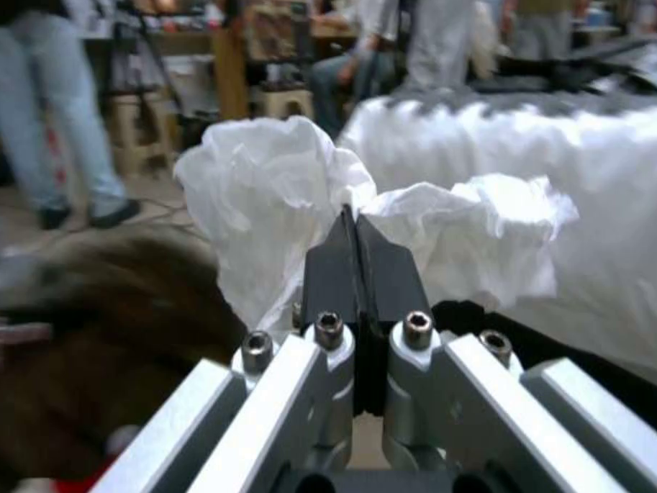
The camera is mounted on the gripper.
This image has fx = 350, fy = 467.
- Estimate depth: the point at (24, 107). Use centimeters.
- Looks like 150.6 cm.
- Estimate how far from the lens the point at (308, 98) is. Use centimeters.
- The depth is 212.1 cm.
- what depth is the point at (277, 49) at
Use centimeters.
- The depth is 207.3 cm.
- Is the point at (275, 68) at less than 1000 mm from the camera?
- no
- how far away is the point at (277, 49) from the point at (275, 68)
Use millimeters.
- That's roughly 91 mm.
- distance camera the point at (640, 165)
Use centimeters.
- It's 37.2 cm away.
